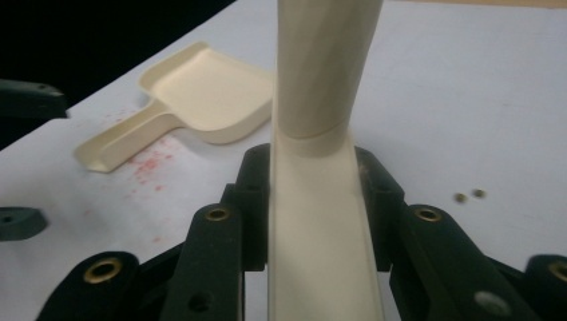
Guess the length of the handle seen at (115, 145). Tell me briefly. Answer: Estimated 0.084 metres.
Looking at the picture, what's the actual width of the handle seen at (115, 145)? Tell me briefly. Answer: The handle seen at (115, 145): about 0.029 metres.
